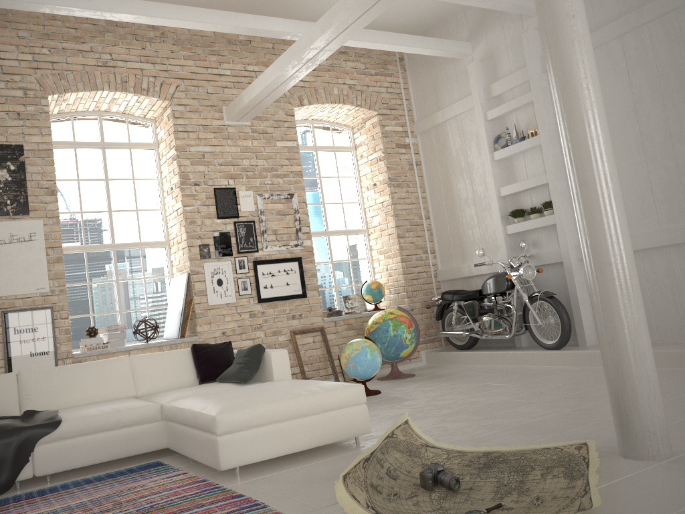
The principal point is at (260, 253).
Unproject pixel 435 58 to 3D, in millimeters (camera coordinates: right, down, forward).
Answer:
(2537, -2834, 8654)

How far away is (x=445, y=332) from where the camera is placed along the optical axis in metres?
8.07

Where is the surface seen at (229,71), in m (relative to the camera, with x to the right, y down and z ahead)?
(-0.40, -2.38, 7.77)

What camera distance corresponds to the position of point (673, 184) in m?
5.91

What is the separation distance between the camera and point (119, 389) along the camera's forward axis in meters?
5.18

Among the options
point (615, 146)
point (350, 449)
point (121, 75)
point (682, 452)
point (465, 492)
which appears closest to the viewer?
point (465, 492)

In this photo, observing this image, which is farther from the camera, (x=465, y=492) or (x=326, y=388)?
(x=326, y=388)

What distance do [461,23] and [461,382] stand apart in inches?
193

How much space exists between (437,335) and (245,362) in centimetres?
400

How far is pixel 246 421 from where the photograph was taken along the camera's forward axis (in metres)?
3.73

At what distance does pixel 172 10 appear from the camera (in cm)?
612

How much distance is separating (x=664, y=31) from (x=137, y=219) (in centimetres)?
609

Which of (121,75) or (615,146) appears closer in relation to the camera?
(615,146)

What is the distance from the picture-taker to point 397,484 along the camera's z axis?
3056 millimetres

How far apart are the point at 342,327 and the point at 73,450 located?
14.5 ft

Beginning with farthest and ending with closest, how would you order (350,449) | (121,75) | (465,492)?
(121,75) > (350,449) > (465,492)

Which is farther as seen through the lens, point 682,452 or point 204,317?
point 204,317

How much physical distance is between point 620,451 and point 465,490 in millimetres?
926

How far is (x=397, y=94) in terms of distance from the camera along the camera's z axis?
900 centimetres

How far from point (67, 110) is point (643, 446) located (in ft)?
21.9

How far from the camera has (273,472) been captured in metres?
3.73

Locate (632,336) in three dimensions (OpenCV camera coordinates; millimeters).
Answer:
(1917, 427, 3072)

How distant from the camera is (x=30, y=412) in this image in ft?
15.8
